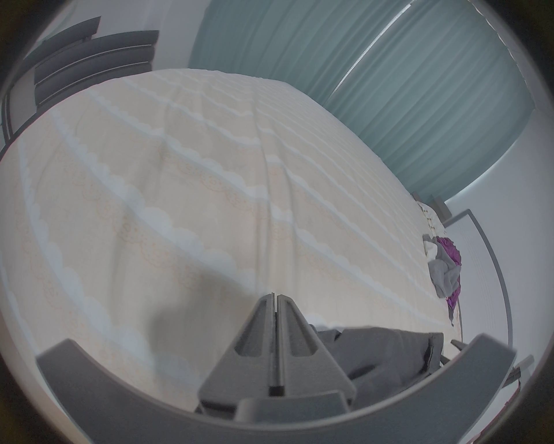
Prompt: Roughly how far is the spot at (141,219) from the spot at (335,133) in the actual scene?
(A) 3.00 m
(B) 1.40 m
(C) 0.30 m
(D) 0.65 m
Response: (D)

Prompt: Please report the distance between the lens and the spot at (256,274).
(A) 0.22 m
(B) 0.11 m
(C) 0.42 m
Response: (B)

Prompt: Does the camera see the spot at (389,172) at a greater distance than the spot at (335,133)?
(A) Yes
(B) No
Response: (A)

